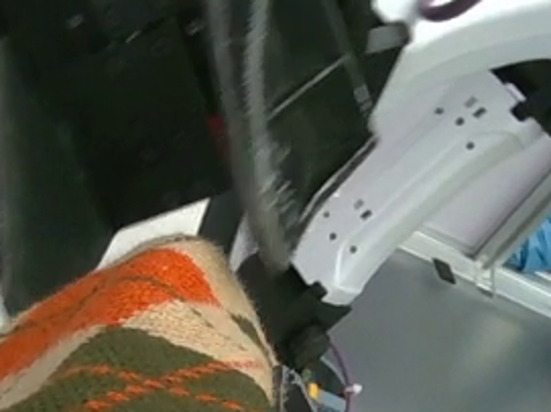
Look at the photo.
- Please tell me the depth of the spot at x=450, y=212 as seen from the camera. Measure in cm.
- 92.9 cm
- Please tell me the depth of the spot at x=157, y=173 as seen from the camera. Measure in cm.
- 23.2 cm
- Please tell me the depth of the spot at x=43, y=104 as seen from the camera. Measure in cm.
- 21.8 cm
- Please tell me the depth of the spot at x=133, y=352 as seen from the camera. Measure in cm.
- 10.5 cm
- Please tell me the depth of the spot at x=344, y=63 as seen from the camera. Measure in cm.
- 21.3 cm
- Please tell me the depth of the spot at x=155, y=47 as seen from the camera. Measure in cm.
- 22.3 cm
